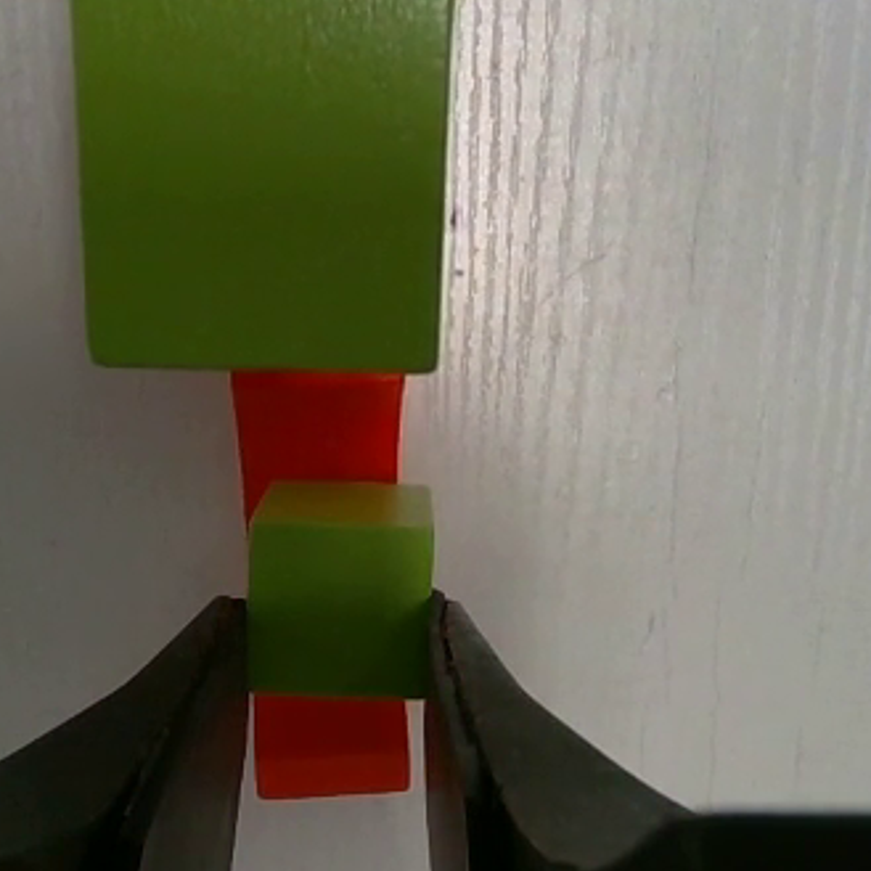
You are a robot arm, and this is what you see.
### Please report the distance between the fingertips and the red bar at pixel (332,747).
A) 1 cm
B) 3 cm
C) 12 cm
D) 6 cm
B)

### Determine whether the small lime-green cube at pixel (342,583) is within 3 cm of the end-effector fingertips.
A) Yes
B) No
A)

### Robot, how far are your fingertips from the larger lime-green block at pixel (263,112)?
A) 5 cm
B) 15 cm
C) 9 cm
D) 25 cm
C)

